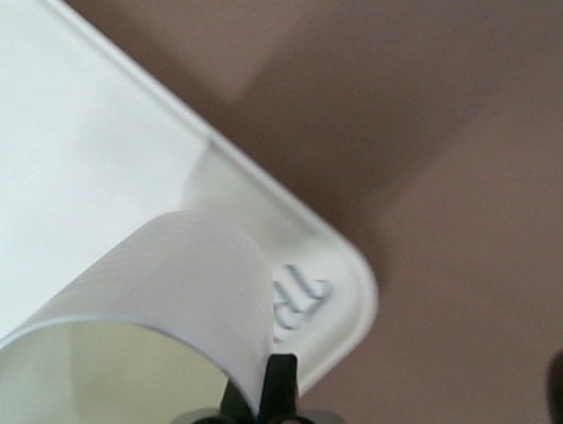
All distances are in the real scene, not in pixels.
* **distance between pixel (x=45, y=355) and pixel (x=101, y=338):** 2.3 centimetres.
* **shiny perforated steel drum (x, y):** Not in the image.
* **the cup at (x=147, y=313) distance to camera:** 12.3 centimetres.
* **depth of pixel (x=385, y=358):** 26.6 centimetres.
